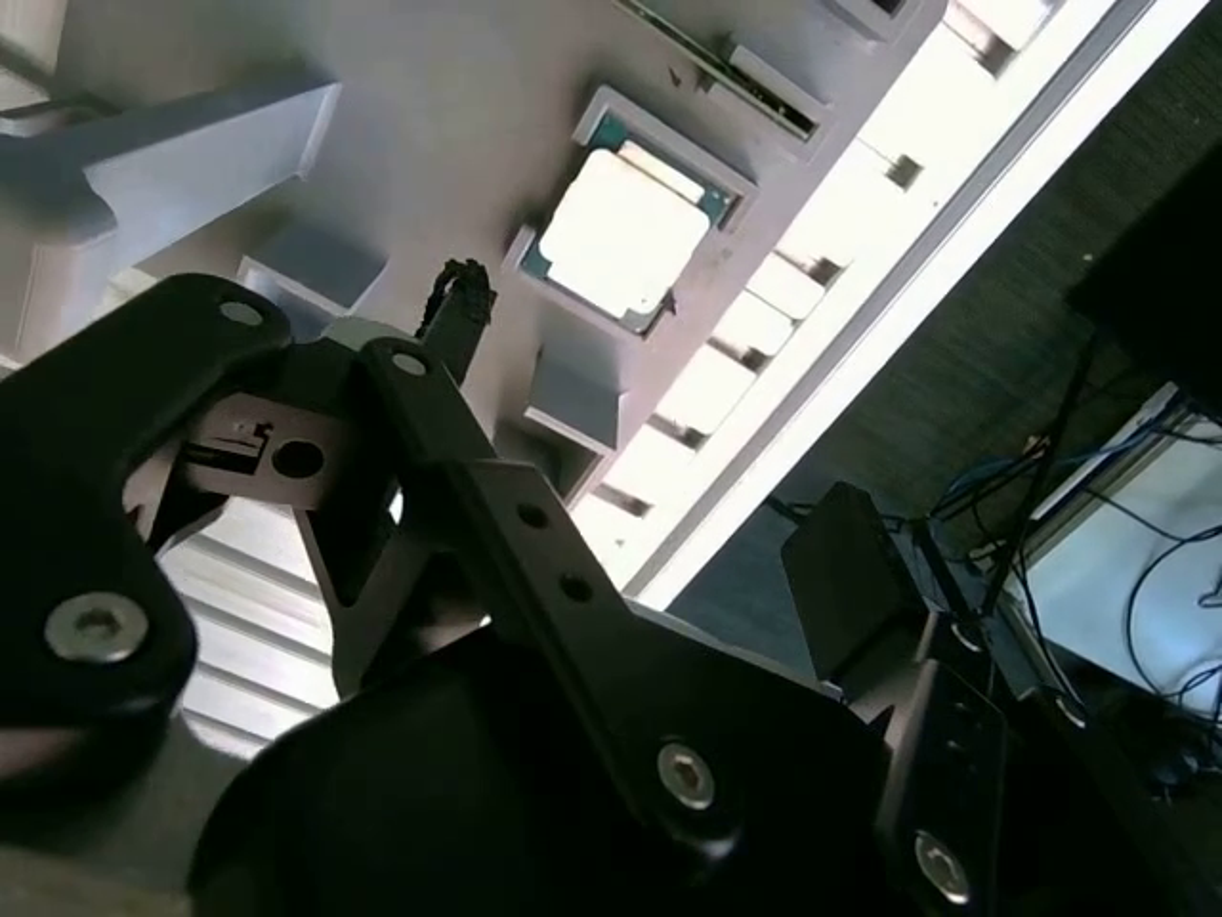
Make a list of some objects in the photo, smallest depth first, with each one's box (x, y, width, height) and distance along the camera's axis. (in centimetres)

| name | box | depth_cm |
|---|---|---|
| grey plastic block | [239, 222, 149, 118] | 22.9 |
| grey plastic block | [525, 352, 97, 103] | 25.4 |

